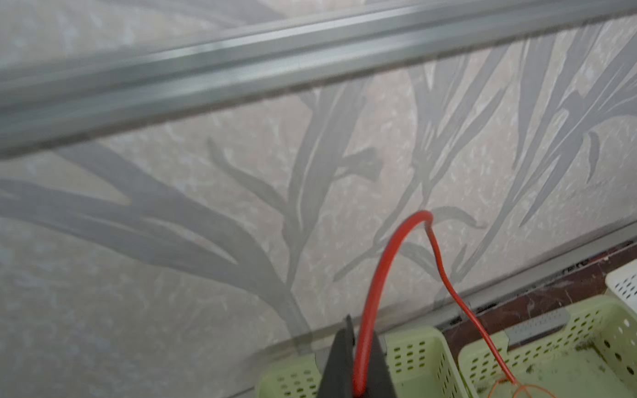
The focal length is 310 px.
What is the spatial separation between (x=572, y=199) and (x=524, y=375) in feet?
0.785

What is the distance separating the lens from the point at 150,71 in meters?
0.174

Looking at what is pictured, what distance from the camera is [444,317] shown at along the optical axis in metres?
0.451

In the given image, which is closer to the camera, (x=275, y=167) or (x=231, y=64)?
(x=231, y=64)

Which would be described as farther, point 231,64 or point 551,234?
point 551,234

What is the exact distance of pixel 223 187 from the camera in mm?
267

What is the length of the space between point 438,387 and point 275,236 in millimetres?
266

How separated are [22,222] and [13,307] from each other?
0.084 metres

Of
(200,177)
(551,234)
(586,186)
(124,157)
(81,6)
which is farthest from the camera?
(551,234)

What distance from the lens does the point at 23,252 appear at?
258mm

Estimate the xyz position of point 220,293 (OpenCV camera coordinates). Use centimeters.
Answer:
(-9.6, 8.8, 33.9)

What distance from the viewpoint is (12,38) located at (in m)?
0.181

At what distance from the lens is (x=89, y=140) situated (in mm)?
221

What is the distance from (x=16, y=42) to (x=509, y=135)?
396 mm

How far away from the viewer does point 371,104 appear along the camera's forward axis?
0.833 ft

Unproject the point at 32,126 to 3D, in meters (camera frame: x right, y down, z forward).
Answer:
(-0.146, -0.036, 0.178)

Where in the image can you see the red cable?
(376,278)

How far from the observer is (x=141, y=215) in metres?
0.264
